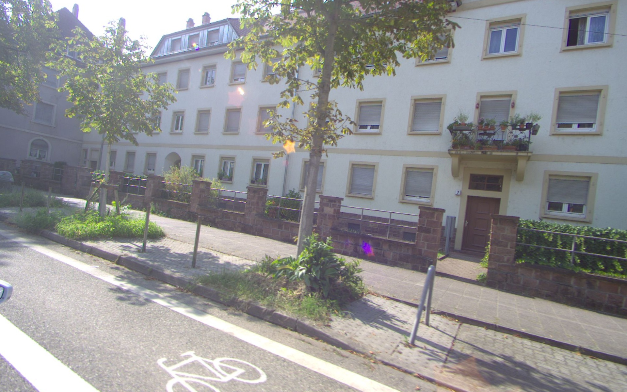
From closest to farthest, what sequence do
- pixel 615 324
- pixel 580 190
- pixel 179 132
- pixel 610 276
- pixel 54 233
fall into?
1. pixel 615 324
2. pixel 610 276
3. pixel 54 233
4. pixel 580 190
5. pixel 179 132

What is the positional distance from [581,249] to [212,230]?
10.0m

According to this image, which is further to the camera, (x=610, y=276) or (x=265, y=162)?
(x=265, y=162)

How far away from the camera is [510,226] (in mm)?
7207

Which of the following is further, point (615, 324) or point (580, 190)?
point (580, 190)

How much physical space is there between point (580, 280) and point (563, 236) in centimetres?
103

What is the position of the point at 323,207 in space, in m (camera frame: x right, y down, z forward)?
(0.26, 0.07, 9.66)

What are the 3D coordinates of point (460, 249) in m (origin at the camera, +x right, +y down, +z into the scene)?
(5.97, 1.74, 13.20)

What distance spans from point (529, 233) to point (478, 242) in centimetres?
597

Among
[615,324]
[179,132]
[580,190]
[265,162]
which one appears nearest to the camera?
[615,324]

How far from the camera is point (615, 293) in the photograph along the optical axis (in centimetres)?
628

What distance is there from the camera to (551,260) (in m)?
7.26

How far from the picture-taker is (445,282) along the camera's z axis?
7.17 meters

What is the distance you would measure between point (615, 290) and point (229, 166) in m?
18.4

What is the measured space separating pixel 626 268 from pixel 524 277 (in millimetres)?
1933

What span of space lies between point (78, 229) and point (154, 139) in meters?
19.1

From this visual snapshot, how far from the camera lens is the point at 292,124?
224 inches

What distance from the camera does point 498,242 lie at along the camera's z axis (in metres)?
7.31

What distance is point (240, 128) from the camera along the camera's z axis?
64.7 feet

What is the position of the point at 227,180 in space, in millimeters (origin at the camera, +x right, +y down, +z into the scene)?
(-5411, -1435, 19997)

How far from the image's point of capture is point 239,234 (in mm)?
10682

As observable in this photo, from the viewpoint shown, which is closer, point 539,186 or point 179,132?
point 539,186

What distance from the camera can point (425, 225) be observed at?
26.7 feet
